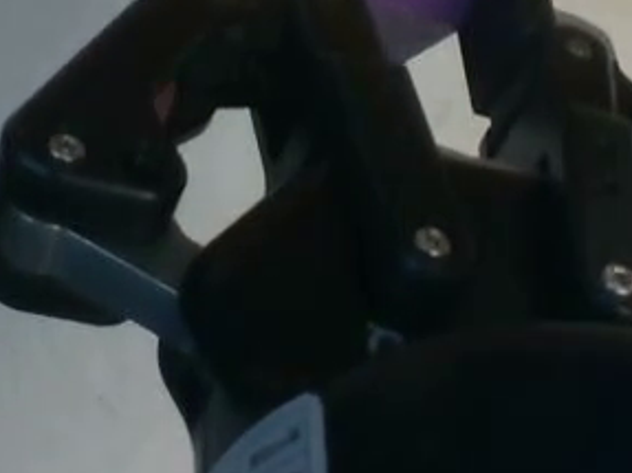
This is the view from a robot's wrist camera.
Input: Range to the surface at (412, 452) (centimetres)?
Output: Roughly 11.5 cm.
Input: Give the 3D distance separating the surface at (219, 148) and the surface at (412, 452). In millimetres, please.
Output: The distance is about 334 mm.
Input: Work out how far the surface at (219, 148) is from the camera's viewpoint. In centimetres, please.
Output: 44.3 cm or so.
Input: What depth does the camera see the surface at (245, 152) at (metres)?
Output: It's 0.446 m away.
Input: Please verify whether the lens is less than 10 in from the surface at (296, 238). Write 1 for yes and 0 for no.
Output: 1
